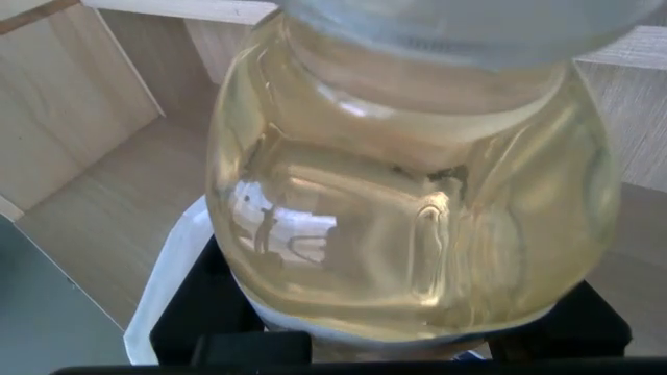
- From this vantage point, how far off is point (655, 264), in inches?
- 14.8 inches.
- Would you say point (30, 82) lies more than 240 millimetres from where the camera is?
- Yes.
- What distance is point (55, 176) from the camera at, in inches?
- Roughly 24.5 inches.
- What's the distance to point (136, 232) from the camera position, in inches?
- Approximately 21.6 inches.
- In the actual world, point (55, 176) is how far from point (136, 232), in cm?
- Estimated: 22.9 centimetres.
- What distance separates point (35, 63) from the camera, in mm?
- Maybe 546 millimetres.
